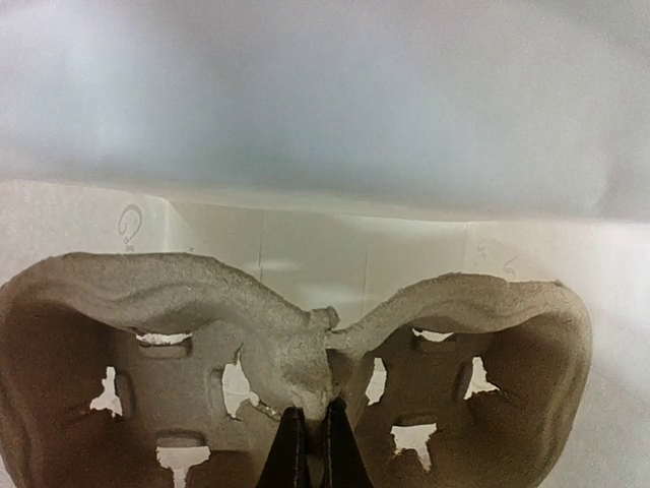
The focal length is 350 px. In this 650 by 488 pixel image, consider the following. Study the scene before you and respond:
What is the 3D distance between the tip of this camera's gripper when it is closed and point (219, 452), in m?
0.059

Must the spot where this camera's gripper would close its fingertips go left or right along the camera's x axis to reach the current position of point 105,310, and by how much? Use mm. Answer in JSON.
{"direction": "left", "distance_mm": 57}

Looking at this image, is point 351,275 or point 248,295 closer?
point 248,295

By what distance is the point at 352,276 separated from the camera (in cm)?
17.2

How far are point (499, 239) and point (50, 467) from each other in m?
0.226

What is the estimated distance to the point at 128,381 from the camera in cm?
11.7

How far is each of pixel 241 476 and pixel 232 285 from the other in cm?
8.3

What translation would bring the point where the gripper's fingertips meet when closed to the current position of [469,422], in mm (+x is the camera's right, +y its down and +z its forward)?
(71, 30, 44)

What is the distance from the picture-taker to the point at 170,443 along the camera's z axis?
0.401ft

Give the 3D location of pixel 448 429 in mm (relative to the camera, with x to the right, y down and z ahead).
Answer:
(60, 85, 137)

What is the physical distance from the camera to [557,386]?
11.2 centimetres

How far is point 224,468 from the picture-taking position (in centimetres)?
11.6

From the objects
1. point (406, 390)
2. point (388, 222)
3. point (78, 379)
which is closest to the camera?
point (78, 379)

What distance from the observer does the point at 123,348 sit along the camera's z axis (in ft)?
0.375

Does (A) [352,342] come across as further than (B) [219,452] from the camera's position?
No

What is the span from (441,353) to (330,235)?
0.249ft

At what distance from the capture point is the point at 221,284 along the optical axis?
0.085 metres

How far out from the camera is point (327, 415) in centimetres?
8.6

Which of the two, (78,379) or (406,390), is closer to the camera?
(78,379)

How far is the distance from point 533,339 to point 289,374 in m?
0.101

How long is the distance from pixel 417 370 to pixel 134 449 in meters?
0.124

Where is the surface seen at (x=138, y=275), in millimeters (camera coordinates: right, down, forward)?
(-45, 8, 80)

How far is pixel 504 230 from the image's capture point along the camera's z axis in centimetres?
16.8

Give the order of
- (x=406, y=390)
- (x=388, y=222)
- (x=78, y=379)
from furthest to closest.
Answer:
(x=388, y=222)
(x=406, y=390)
(x=78, y=379)

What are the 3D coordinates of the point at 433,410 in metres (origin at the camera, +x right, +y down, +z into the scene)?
(0.051, 0.073, 0.137)

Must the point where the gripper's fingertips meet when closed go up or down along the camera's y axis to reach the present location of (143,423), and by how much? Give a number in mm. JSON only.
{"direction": "down", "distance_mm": 22}

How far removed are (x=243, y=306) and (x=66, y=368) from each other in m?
0.078
